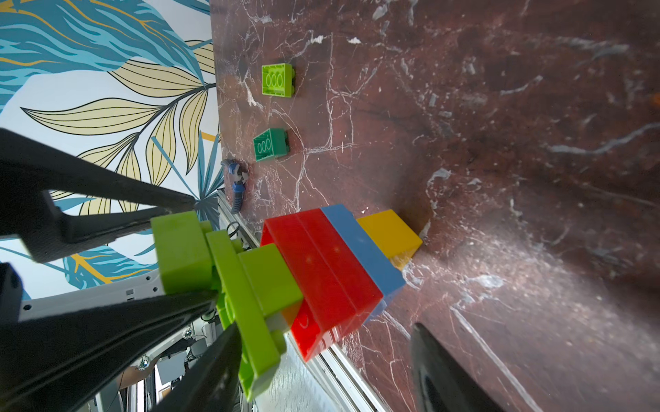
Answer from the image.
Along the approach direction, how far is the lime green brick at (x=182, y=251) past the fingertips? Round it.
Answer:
2 cm
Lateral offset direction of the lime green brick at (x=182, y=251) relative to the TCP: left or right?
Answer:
Left
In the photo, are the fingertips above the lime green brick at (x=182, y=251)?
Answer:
No
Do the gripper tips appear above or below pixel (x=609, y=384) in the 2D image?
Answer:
Above
